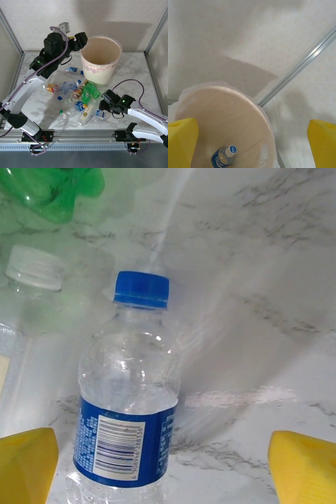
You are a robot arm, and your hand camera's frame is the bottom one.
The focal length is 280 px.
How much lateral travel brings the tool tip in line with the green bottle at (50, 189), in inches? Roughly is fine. The side offset from the fingertips to the green bottle at (50, 189) works out to 2 in to the left.
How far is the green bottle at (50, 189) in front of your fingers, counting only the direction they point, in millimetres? Counting only the direction the gripper points, the green bottle at (50, 189) is ahead of the jaw tips by 88 mm.
